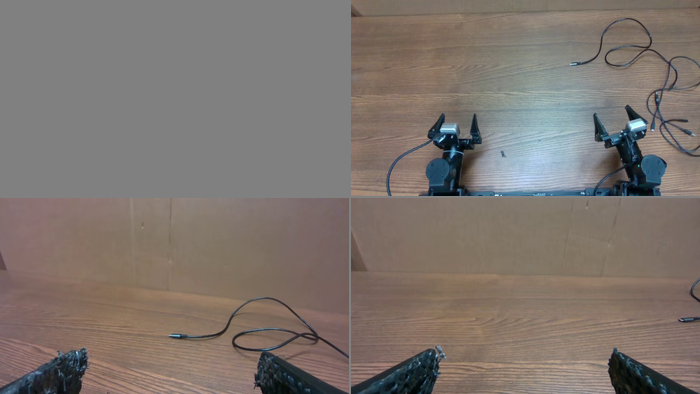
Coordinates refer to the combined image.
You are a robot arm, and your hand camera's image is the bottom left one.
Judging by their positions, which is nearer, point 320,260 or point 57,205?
point 320,260

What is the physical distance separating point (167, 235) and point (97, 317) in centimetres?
34.1

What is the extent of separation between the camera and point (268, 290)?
1.873 ft

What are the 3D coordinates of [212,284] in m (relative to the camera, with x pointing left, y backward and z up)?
(-0.138, -0.613, 0.037)

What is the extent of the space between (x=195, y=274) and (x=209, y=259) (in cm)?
6.6

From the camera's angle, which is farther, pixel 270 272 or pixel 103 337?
pixel 270 272

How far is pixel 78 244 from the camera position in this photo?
27.41 inches

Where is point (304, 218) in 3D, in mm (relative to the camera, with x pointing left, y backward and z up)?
(-356, -474, 208)

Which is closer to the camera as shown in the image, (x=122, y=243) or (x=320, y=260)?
(x=320, y=260)

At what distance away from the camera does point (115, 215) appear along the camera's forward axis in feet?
2.011

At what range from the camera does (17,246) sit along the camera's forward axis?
0.784 m

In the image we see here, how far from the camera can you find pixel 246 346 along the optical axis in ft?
1.286

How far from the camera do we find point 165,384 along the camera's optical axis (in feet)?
0.979

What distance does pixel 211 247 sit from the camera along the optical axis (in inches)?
22.39

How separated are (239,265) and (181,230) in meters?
0.218

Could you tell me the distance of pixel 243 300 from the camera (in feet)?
1.984

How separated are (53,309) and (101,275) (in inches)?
9.63
